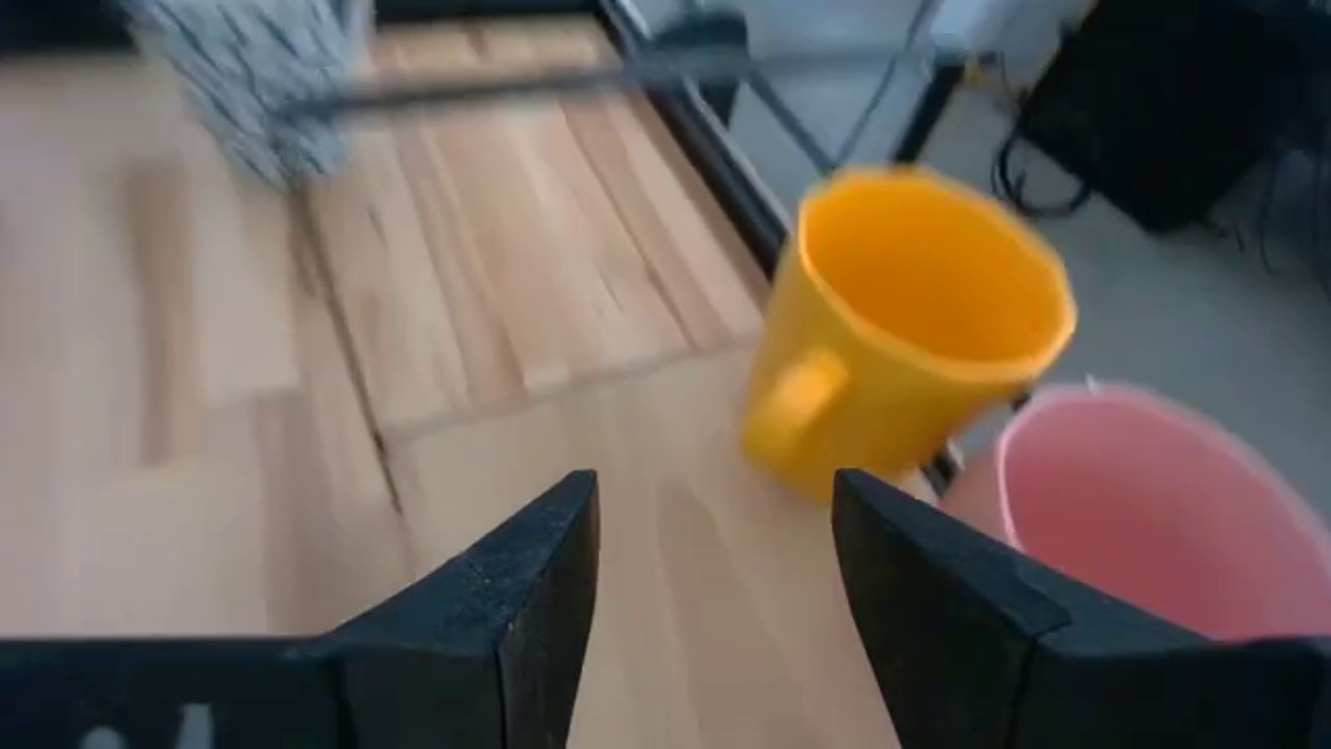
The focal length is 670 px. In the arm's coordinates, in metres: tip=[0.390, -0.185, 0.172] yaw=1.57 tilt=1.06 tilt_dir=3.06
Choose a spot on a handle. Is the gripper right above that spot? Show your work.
Handle: at (812, 383)
Going straight down, the gripper lands at: (633, 702)
Offset right in the image ≈ 0.039 m
Offset up in the image ≈ 0.066 m
Image right, in the arm's axes = (cos(yaw), sin(yaw)) = (cos(1.57), sin(1.57)) = (0.001, 1.000)
Image up, in the arm's axes = (-sin(yaw), cos(yaw)) = (-1.000, 0.001)
Move = offset right × image right + offset up × image up = 0.039 × (0.001, 1.000) + 0.066 × (-1.000, 0.001) = (-0.066, 0.039) m
New position = tip + move = (0.390, -0.185) + (-0.066, 0.039) = (0.324, -0.146) m
Length of the move = √((-0.066)² + 0.039²) = 0.077 m
Lined up (within 0.02 m)? 0.077 ≥ 0.02, so no
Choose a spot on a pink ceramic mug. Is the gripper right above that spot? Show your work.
Pink ceramic mug: at (1115, 485)
Going straight down, the gripper lands at: (633, 702)
Offset right in the image ≈ 0.130 m
Offset up in the image ≈ 0.045 m
Image right, in the arm's axes = (cos(yaw), sin(yaw)) = (cos(1.57), sin(1.57)) = (0.001, 1.000)
Image up, in the arm's axes = (-sin(yaw), cos(yaw)) = (-1.000, 0.001)
Move = offset right × image right + offset up × image up = 0.130 × (0.001, 1.000) + 0.045 × (-1.000, 0.001) = (-0.045, 0.130) m
New position = tip + move = (0.390, -0.185) + (-0.045, 0.130) = (0.345, -0.055) m
Length of the move = √((-0.045)² + 0.130²) = 0.138 m
Lined up (within 0.02 m)? 0.138 ≥ 0.02, so no
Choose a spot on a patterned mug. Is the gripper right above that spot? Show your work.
Patterned mug: at (261, 53)
Going straight down, the gripper lands at: (633, 702)
Offset right in the image ≈ -0.194 m
Offset up in the image ≈ 0.263 m
Image right, in the arm's axes = (cos(yaw), sin(yaw)) = (cos(1.57), sin(1.57)) = (0.001, 1.000)
Image up, in the arm's axes = (-sin(yaw), cos(yaw)) = (-1.000, 0.001)
Move = offset right × image right + offset up × image up = -0.194 × (0.001, 1.000) + 0.263 × (-1.000, 0.001) = (-0.263, -0.194) m
New position = tip + move = (0.390, -0.185) + (-0.263, -0.194) = (0.127, -0.379) m
Length of the move = √((-0.263)² + (-0.194)²) = 0.327 m
Lined up (within 0.02 m)? 0.327 ≥ 0.02, so no
